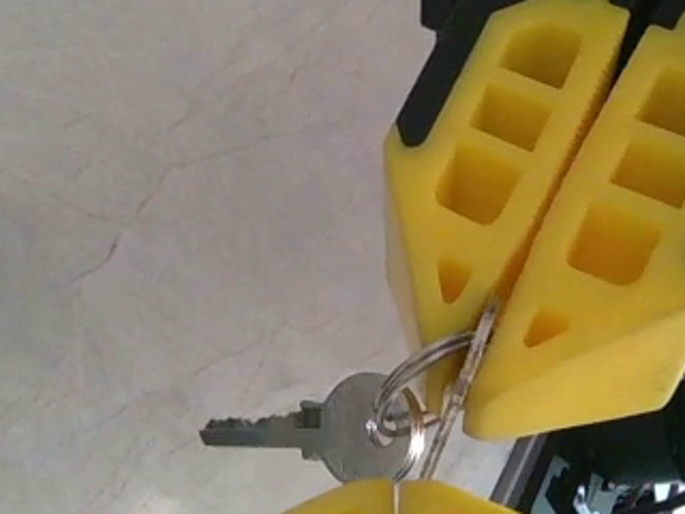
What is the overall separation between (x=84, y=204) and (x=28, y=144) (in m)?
0.03

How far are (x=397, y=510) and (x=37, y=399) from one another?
9.53 inches

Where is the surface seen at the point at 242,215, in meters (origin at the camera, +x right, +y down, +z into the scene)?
(-0.044, -0.019, 0.379)

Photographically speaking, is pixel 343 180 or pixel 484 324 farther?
pixel 343 180

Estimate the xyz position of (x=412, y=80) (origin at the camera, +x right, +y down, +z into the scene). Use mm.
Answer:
(42, -105, 494)

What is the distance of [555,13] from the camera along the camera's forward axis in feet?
0.41

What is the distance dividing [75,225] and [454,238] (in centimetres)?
23.3

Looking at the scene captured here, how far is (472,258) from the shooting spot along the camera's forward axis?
0.12m

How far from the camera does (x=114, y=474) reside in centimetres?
31.2

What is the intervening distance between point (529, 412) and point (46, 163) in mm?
247

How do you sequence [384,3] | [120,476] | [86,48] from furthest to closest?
[384,3]
[86,48]
[120,476]

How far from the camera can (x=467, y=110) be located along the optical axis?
123 millimetres

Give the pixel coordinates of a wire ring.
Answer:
(416,388)

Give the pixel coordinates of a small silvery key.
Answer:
(279, 431)

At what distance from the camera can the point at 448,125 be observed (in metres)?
0.12

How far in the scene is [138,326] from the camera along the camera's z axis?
0.33 m

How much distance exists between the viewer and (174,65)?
0.37m

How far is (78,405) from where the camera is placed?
1.006ft

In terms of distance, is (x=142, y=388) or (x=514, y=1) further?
(x=142, y=388)
